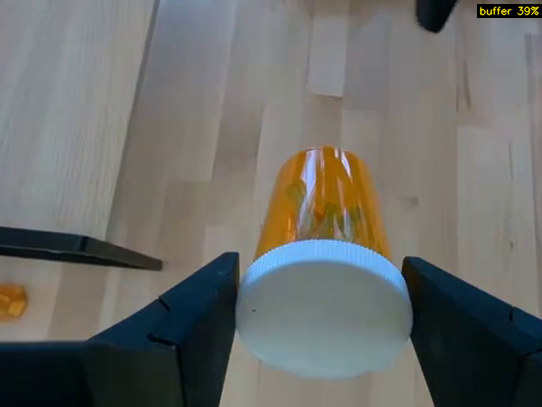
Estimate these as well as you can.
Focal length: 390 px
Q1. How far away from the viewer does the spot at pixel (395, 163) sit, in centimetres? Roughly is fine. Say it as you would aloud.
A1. Forty-five centimetres

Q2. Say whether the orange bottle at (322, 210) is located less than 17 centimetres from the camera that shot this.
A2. Yes

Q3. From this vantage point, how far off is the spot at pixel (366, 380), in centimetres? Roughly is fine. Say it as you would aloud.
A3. Thirty-nine centimetres

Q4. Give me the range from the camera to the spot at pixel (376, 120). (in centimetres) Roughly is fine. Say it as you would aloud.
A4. Forty-six centimetres

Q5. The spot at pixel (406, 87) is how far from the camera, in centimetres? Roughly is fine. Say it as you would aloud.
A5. Forty-seven centimetres

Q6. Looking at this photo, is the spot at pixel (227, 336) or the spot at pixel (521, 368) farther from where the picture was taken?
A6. The spot at pixel (227, 336)

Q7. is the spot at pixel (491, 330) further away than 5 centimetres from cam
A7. Yes

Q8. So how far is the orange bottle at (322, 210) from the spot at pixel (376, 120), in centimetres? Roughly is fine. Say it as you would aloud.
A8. Thirty-eight centimetres

